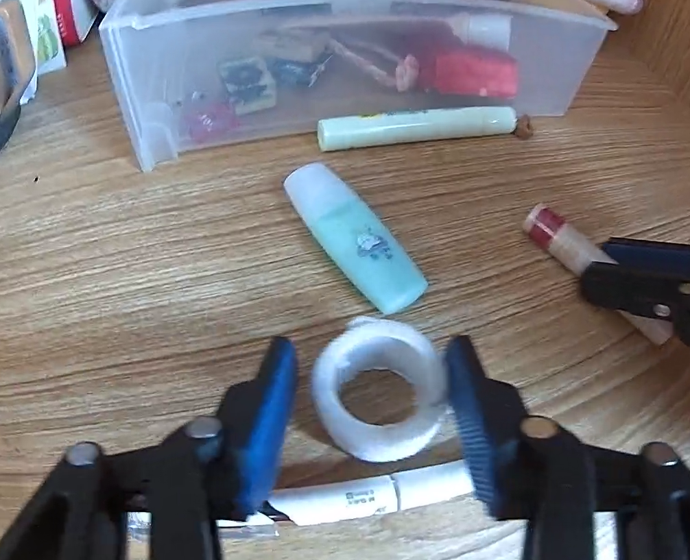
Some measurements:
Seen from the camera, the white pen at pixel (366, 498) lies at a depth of 108 millimeters.
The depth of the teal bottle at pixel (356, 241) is 152 millimeters.
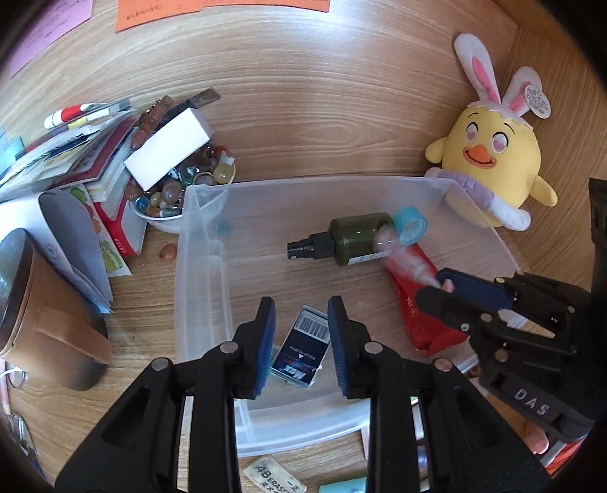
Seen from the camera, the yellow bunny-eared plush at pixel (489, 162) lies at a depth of 203 millimeters.
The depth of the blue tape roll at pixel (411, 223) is 218 millimeters.
